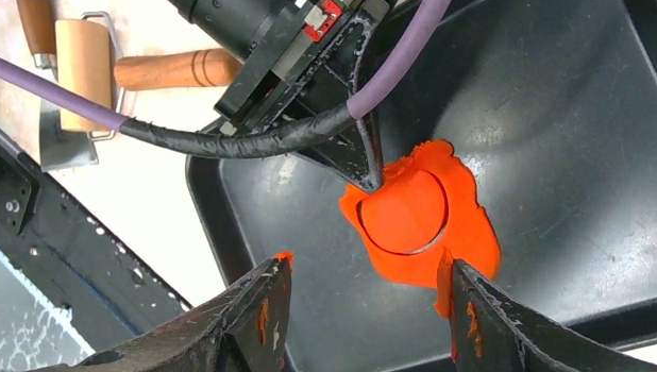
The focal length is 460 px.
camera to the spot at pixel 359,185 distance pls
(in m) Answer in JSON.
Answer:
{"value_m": 0.286}
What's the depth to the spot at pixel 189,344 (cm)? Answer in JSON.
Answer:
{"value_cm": 8.1}
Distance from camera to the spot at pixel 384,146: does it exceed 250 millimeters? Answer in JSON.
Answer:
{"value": true}
